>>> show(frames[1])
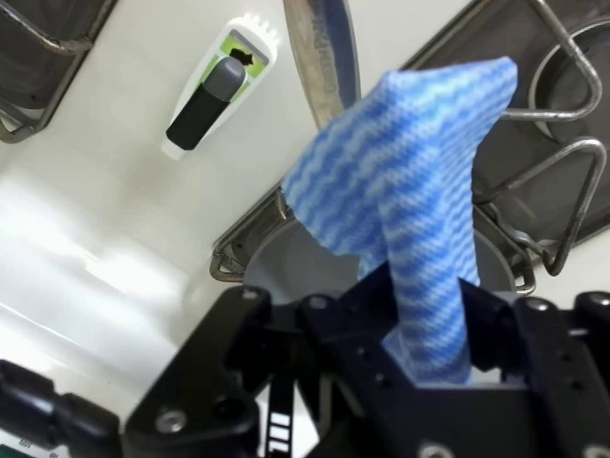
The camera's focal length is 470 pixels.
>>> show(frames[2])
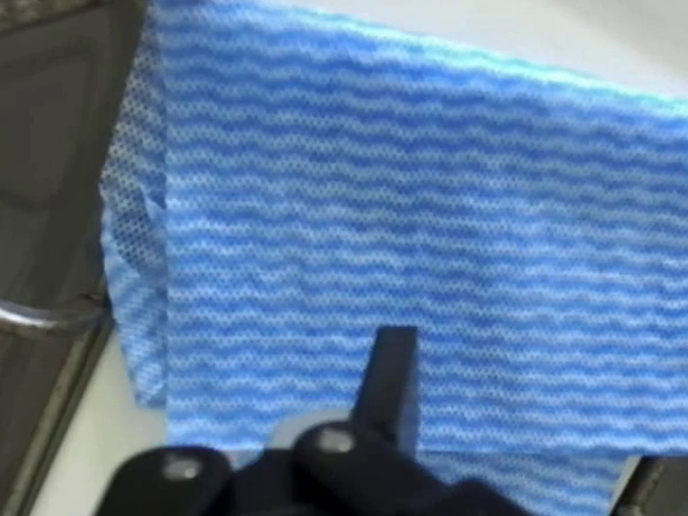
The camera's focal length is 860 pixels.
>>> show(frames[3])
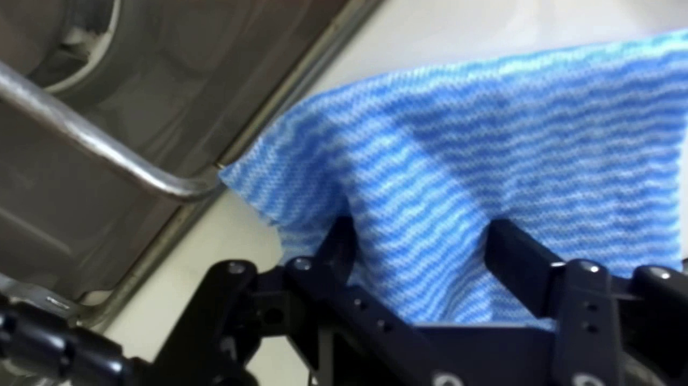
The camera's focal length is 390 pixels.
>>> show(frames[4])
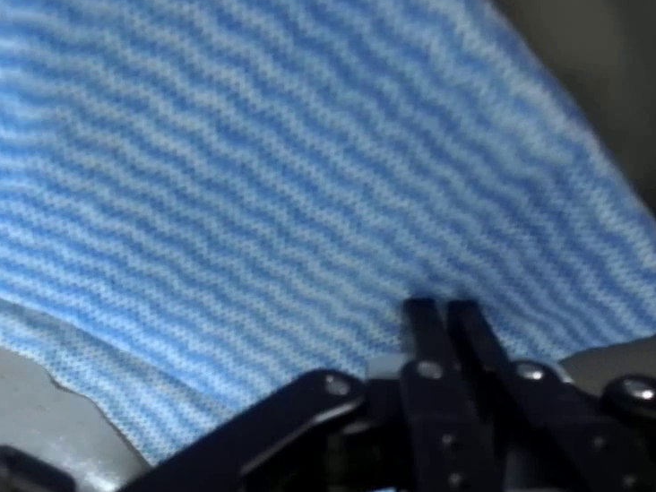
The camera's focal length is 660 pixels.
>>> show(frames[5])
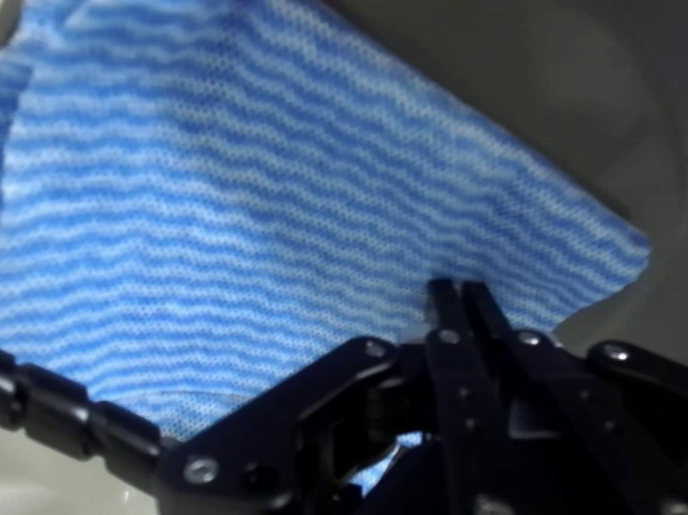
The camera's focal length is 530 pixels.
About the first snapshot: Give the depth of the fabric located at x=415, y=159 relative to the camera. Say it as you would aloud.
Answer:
one hundred twenty-three millimetres
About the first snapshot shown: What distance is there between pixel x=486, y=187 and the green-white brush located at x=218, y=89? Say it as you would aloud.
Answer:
two hundred twenty-four millimetres
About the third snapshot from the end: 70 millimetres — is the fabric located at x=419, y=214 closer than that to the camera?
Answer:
no
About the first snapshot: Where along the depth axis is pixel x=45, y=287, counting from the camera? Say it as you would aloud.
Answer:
four hundred ninety-two millimetres
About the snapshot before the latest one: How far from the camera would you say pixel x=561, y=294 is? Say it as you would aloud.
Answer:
one hundred sixty millimetres
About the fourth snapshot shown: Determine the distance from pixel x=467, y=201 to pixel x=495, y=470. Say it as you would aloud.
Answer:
eighty millimetres
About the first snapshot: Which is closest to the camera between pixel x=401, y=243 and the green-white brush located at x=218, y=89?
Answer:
pixel x=401, y=243
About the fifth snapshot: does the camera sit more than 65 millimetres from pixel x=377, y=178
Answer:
yes
